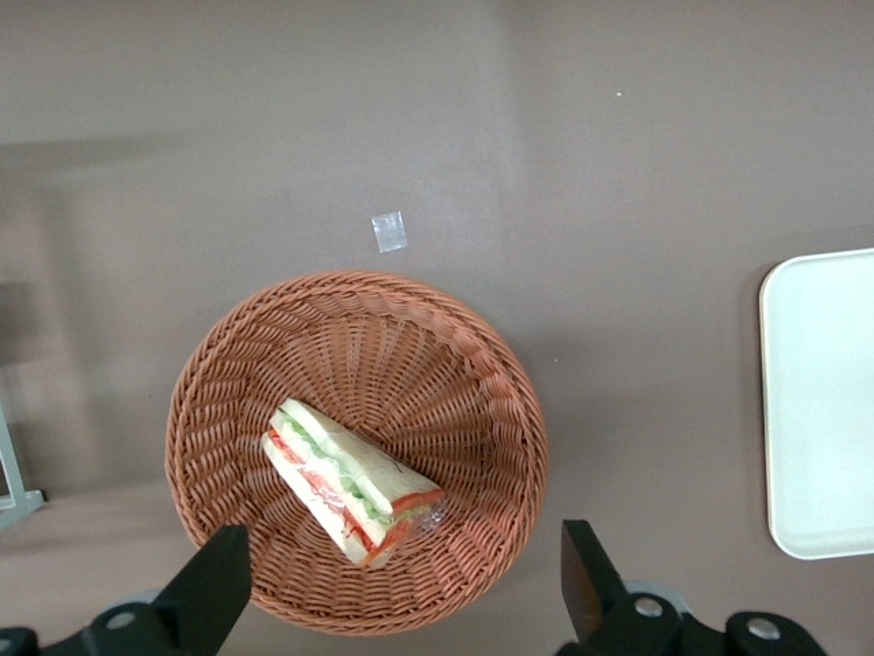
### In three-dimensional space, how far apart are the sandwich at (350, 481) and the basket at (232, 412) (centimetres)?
Estimated: 14.5 cm.

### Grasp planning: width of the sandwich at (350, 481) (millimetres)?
Around 73 mm, I'd say.

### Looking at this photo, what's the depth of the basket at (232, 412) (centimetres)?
The basket at (232, 412) sits about 44.7 cm away.

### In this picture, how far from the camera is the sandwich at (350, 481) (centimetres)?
Close to 36.4 cm.

